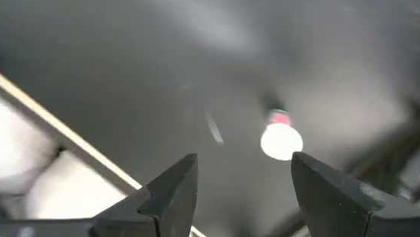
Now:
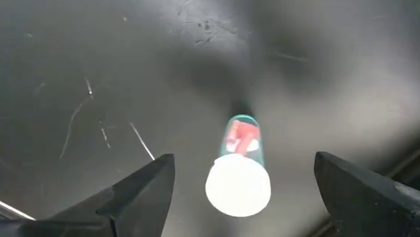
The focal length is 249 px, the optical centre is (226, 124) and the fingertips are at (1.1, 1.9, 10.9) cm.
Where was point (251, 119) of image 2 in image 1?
[282, 112]
